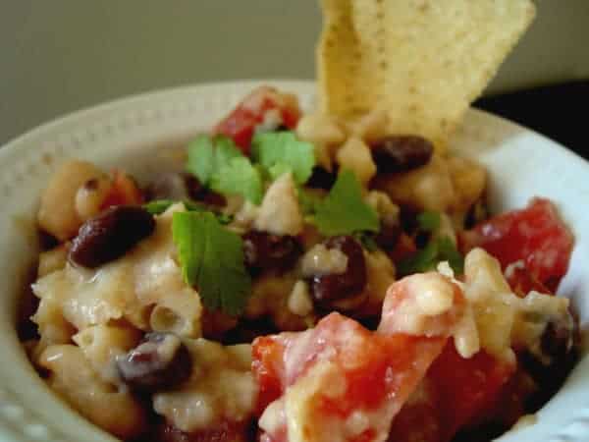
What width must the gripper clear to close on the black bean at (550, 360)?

Just about 0.3 inches.

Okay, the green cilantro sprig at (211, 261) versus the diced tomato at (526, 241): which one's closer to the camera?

The green cilantro sprig.

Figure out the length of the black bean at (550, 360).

It measures roughly 0.6 inches.

